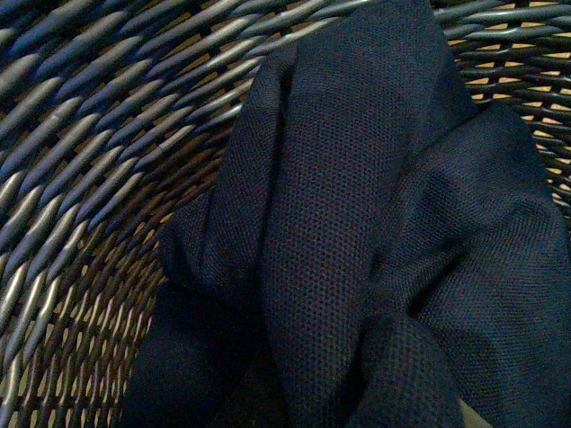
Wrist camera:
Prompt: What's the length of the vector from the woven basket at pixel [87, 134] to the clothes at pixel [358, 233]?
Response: 96mm

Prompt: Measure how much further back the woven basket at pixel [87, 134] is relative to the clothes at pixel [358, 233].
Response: 48mm

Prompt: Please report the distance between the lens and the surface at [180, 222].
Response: 88mm

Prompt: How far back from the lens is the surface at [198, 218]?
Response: 86mm

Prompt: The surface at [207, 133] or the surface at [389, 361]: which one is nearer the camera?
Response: the surface at [389, 361]

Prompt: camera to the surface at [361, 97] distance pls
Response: 75mm

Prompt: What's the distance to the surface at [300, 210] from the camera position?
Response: 67mm

